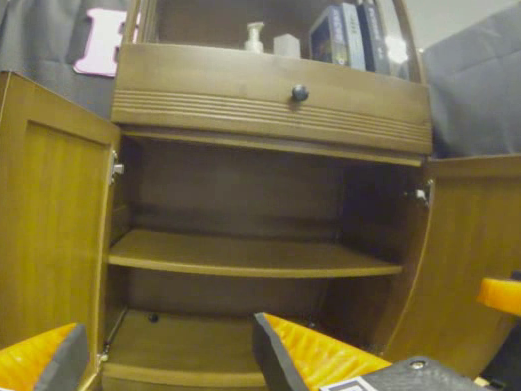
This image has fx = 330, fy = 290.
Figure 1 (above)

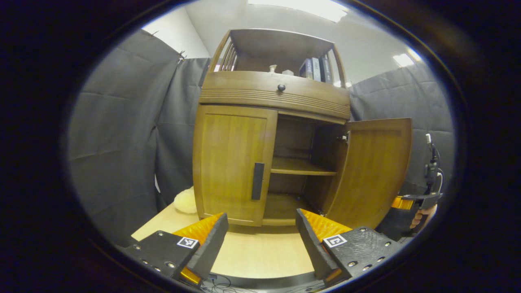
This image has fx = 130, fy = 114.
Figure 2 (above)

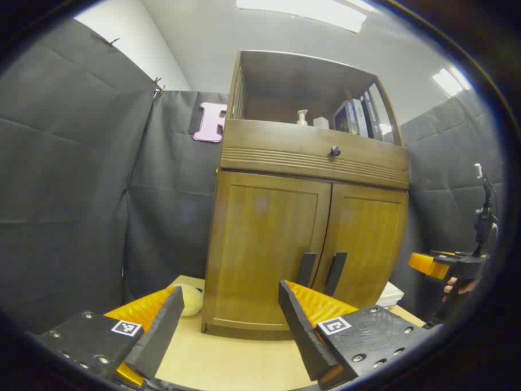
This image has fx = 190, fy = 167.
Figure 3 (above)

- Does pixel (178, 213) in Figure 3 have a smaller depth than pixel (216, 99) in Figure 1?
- Nope
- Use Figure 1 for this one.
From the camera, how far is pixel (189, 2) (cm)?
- 77.9 cm
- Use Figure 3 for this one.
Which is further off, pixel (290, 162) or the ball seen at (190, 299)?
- The ball seen at (190, 299)
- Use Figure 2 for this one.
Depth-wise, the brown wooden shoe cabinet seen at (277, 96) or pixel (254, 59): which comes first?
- The brown wooden shoe cabinet seen at (277, 96)
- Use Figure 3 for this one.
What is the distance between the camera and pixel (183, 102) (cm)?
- 100.3 cm
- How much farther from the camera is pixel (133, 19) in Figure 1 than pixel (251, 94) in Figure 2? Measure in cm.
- 15.8 cm
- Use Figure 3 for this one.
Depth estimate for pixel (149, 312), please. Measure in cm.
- 8.0 cm
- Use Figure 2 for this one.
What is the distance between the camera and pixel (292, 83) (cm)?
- 30.8 cm
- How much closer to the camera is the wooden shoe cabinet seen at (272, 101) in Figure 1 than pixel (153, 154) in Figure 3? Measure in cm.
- 43.3 cm
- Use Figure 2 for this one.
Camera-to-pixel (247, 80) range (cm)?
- 29.7 cm
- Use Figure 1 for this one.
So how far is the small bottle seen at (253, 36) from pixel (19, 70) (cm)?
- 84.0 cm
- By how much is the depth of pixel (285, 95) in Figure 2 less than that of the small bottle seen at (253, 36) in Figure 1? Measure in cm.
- 38.8 cm
